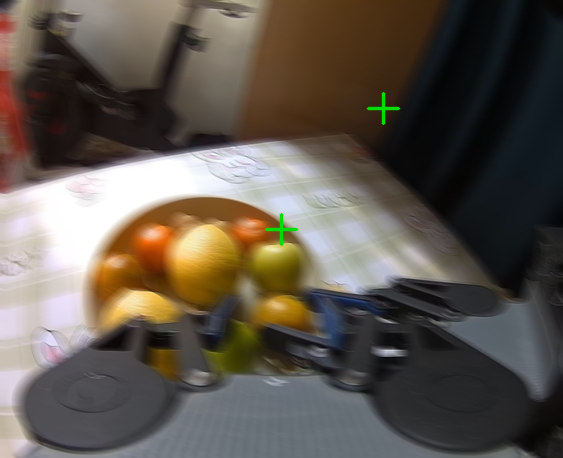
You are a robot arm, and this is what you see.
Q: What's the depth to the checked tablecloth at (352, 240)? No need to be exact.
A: Roughly 0.29 meters from the viewpoint.
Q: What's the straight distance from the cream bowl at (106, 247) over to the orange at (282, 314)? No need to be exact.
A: I get 0.15 meters.
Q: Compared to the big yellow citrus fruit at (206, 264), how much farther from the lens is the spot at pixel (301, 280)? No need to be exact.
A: by 0.04 meters
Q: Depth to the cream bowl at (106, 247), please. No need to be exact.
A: The cream bowl at (106, 247) sits about 0.18 meters away.
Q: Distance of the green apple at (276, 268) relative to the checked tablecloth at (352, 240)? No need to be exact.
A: They're about 0.13 meters apart.
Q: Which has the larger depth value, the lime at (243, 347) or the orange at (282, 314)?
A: The orange is further.
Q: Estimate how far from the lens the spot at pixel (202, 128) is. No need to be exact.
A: 1.13 meters from the camera.
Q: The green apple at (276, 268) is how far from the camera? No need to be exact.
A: Roughly 0.19 meters from the viewpoint.
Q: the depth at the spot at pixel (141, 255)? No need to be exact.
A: It's about 0.18 meters away.
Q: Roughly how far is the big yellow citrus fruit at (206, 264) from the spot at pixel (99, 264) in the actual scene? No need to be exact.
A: About 0.08 meters, straight-line.
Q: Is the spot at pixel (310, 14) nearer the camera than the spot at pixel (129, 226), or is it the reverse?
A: Looks like the spot at pixel (129, 226).
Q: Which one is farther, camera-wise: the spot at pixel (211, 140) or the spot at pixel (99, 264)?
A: The more distant is the spot at pixel (211, 140).
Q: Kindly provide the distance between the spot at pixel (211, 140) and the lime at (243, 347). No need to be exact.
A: About 1.07 meters, straight-line.
